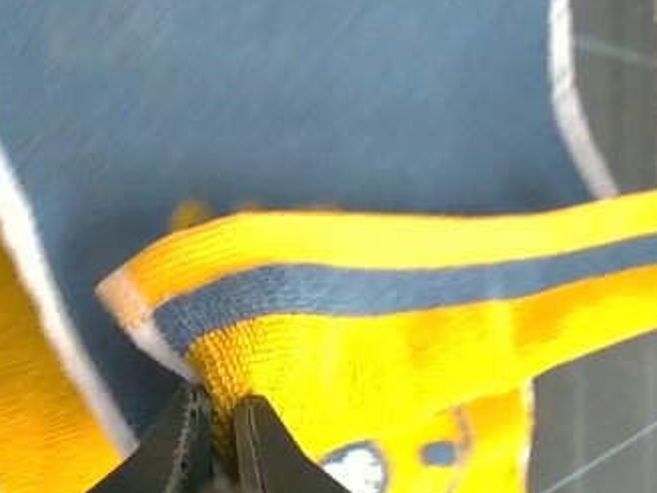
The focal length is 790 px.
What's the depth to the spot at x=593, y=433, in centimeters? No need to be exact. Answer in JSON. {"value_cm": 43}
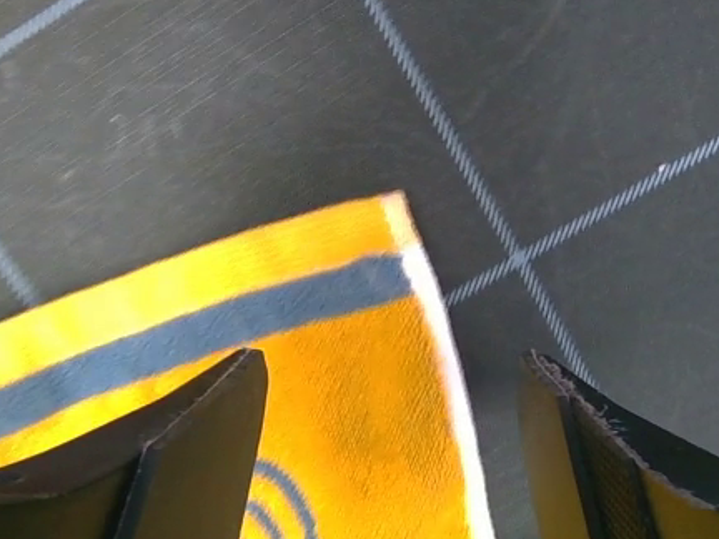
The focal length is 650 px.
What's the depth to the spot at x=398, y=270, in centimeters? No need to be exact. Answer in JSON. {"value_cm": 16}
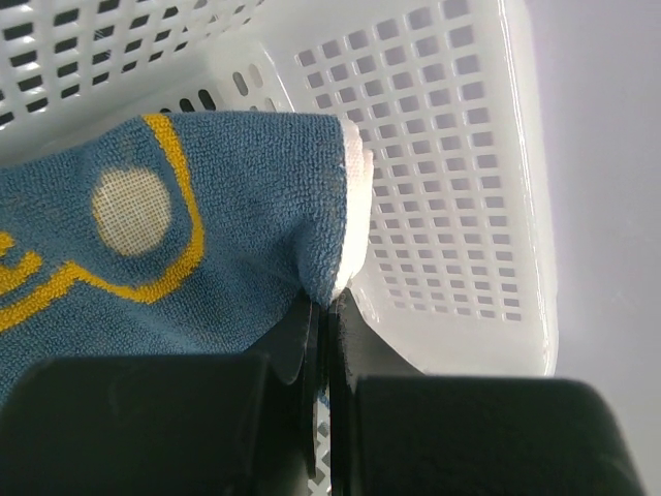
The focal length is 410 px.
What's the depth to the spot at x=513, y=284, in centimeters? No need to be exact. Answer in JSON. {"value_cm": 20}
